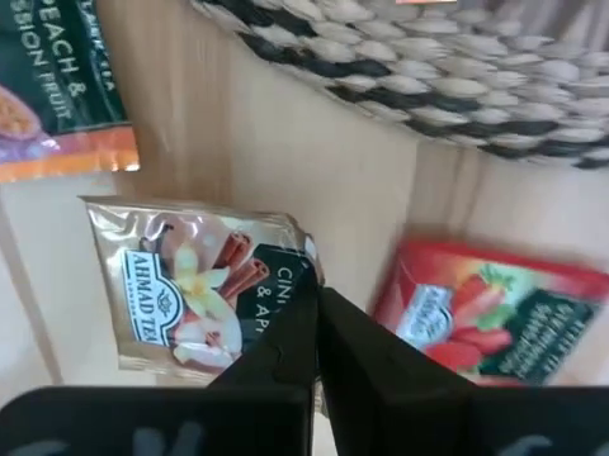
- How far would I have to move to get from the red-orange square tea sachet located at 497,316 to the point at 534,214 in a straight line? In centimeters, please. Return JSON.
- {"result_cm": 3.9}
- Is the red-orange square tea sachet located at 497,316 nearer the camera than the point at 132,260 is? Return JSON.
- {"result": false}
- Which one is less deep in the scene, the point at 75,141 or the point at 406,418? Return JSON.
- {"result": "point at 406,418"}
- Which is further into the scene, the point at 350,400 or the point at 277,100? Return JSON.
- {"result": "point at 277,100"}
- what depth is the point at 534,214 at
In centimeters, please. Return JSON.
- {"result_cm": 13.3}
- Tell me how far into the scene the point at 453,327 sits, measured from the camera. In centimeters, please. Return JSON.
- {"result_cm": 15.0}
- Kindly provide the distance between the point at 406,418 and the point at 75,141. In centimeters, please. Return JSON.
- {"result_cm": 10.9}
